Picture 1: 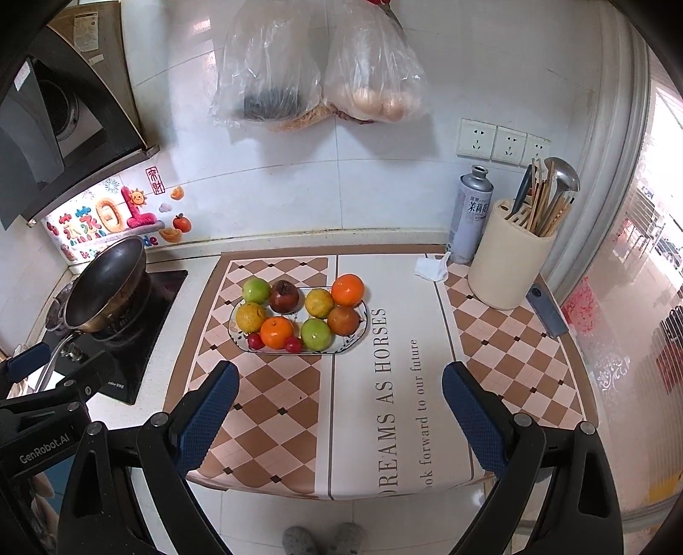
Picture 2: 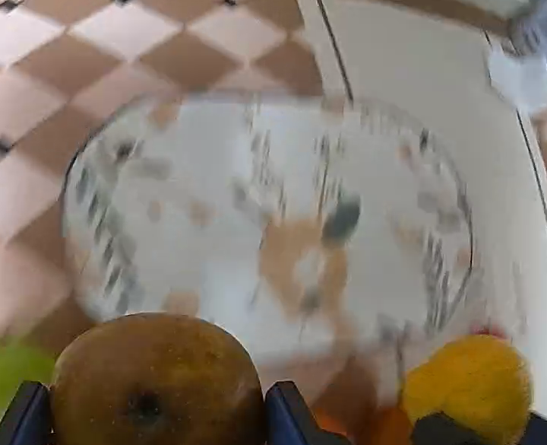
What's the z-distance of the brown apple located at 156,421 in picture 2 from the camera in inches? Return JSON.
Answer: {"value_in": 3.7}
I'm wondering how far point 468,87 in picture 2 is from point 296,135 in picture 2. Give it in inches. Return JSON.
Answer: {"value_in": 9.0}
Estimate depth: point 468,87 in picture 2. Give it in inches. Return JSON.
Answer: {"value_in": 16.7}
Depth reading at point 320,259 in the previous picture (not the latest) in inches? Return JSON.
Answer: {"value_in": 25.9}
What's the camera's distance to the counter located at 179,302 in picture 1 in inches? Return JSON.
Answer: {"value_in": 23.1}
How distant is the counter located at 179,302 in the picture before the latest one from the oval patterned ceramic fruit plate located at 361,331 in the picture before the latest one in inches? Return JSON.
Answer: {"value_in": 18.4}
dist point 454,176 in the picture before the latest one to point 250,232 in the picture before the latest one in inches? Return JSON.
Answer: {"value_in": 21.2}
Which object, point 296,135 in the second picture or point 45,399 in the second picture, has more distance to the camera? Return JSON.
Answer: {"value": "point 296,135 in the second picture"}
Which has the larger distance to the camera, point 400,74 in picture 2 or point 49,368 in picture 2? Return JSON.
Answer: {"value": "point 400,74 in picture 2"}
